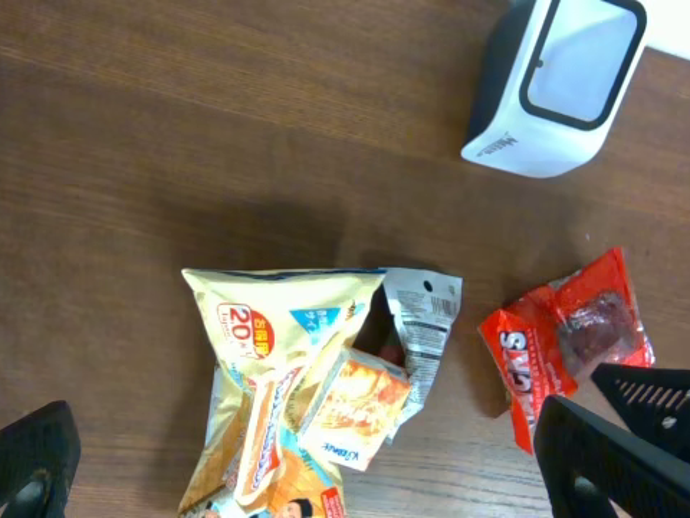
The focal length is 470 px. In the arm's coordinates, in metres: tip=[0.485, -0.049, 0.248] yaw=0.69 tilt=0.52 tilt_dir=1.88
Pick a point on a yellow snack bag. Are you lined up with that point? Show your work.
Yellow snack bag: at (285, 315)
Where the gripper would land: (243, 324)
Offset right in the picture ≈ 0.026 m
Offset up in the picture ≈ 0.005 m
Picture right, in the arm's axes = (cos(yaw), sin(yaw)) = (cos(0.69), sin(0.69)) = (0.771, 0.637)
Picture up, in the arm's axes = (-sin(yaw), cos(yaw)) = (-0.637, 0.771)
Move = offset right × picture right + offset up × picture up = 0.026 × (0.771, 0.637) + 0.005 × (-0.637, 0.771) = (0.017, 0.020) m
Target = tip + move = (0.485, -0.049) + (0.017, 0.020) = (0.502, -0.029) m
Length of the move = √(0.017² + 0.020²) = 0.026 m
Lined up (within 0.02 m)? 0.026 ≥ 0.02, so no
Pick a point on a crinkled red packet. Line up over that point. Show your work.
Crinkled red packet: at (569, 328)
Where the gripper would land: (243, 324)
Offset right in the picture ≈ 0.244 m
Offset up in the picture ≈ -0.009 m
Picture right, in the arm's axes = (cos(yaw), sin(yaw)) = (cos(0.69), sin(0.69)) = (0.771, 0.637)
Picture up, in the arm's axes = (-sin(yaw), cos(yaw)) = (-0.637, 0.771)
Move = offset right × picture right + offset up × picture up = 0.244 × (0.771, 0.637) + (-0.009) × (-0.637, 0.771) = (0.194, 0.148) m
Target = tip + move = (0.485, -0.049) + (0.194, 0.148) = (0.679, 0.099) m
Length of the move = √(0.194² + 0.148²) = 0.244 m
Lined up before moving (within 0.02 m)? 0.244 ≥ 0.02, so no
